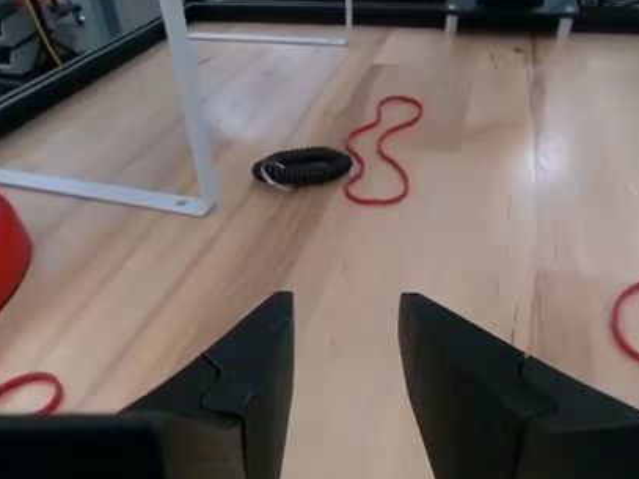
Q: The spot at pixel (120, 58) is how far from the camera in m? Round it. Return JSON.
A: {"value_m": 0.50}
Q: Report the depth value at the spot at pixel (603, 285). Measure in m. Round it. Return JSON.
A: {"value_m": 0.23}
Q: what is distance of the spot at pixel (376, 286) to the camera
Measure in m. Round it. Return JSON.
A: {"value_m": 0.24}
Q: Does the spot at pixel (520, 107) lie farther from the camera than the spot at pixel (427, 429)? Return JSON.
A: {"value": true}
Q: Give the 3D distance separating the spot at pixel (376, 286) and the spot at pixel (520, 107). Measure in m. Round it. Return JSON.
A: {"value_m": 0.22}
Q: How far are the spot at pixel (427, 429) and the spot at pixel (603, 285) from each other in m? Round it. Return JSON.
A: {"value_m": 0.18}
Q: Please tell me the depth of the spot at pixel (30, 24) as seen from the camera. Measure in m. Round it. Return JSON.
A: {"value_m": 2.44}
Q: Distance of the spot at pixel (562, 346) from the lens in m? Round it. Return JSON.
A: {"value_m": 0.21}
